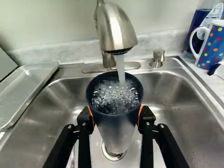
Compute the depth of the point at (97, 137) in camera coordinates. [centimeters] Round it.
37 cm.
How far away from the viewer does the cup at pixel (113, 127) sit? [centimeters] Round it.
10 cm.
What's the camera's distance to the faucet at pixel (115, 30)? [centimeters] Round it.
10 cm.
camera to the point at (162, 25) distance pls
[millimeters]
345 mm.
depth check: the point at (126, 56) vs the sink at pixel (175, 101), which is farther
The point at (126, 56).
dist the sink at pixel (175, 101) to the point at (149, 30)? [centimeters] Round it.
32 cm.
